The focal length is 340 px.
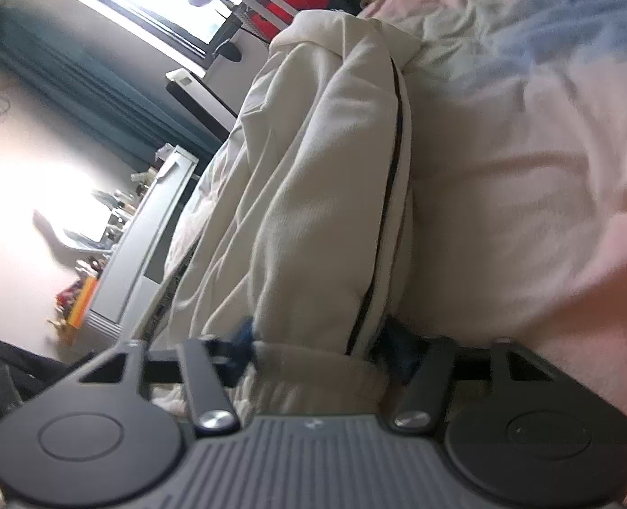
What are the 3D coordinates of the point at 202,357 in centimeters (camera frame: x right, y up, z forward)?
(-3.0, -2.8, 8.6)

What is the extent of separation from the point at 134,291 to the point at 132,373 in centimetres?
136.9

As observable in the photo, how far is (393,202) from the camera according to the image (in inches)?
5.05

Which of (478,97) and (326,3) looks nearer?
(478,97)

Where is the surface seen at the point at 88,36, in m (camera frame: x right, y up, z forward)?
(-1.316, 1.250, 1.307)

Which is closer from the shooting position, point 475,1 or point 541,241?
point 541,241

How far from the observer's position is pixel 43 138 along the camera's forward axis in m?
1.49

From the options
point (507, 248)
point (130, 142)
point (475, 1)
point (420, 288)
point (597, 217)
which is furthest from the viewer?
point (130, 142)

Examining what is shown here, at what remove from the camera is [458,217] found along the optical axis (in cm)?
16.5

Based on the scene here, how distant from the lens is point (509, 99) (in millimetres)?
171

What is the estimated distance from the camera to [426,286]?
0.16 metres

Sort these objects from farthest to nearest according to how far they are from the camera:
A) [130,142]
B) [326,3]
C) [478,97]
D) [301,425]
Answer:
[130,142]
[326,3]
[478,97]
[301,425]

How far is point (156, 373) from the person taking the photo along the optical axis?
0.272 feet

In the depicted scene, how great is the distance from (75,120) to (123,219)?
2.726 ft

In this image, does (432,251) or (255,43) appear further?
(255,43)

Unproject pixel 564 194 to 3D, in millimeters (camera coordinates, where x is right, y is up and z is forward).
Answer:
(112, 26, 118)

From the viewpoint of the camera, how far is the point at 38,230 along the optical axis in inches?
52.23

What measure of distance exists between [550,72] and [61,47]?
88.79 inches

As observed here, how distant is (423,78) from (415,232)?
0.556 feet

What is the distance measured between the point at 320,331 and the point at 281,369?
0.02 meters

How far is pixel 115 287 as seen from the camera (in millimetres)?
1191

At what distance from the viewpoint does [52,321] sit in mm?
1225

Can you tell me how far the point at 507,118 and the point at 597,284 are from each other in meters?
0.12
